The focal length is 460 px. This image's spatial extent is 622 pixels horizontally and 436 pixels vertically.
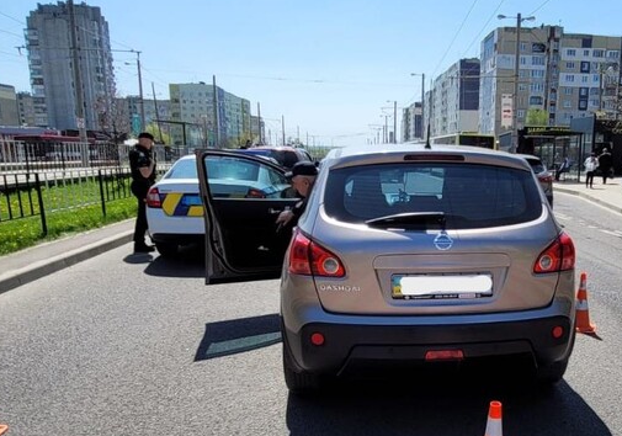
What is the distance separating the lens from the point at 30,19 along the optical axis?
2798 inches

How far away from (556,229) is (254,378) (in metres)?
2.18

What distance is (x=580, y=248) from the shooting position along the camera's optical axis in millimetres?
8219

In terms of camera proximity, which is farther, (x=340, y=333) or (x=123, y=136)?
(x=123, y=136)

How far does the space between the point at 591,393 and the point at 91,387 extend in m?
3.35

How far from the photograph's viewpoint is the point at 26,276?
5855mm

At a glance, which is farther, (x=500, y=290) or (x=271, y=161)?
(x=271, y=161)

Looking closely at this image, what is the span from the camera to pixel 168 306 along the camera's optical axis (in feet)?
16.2

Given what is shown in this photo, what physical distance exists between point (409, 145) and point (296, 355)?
151 centimetres

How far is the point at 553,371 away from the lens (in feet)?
9.34

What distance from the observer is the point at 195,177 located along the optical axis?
22.7ft

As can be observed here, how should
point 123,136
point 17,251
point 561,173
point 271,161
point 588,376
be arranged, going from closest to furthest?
point 588,376
point 271,161
point 17,251
point 561,173
point 123,136

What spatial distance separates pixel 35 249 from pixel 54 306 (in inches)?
111

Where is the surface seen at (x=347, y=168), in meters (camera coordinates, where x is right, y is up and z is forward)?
(0.22, 0.30, 2.78)

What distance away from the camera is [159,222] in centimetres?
655

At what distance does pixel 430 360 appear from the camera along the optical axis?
2440 millimetres

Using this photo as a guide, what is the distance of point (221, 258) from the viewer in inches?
167

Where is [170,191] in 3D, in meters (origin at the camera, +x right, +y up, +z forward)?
(-1.99, 0.38, 6.45)

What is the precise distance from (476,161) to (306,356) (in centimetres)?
152

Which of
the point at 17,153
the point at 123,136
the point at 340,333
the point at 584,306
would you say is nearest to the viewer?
the point at 340,333

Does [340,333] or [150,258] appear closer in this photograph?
[340,333]

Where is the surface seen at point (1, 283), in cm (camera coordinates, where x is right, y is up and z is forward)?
(-370, -79, 541)

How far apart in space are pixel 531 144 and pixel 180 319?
2803 cm
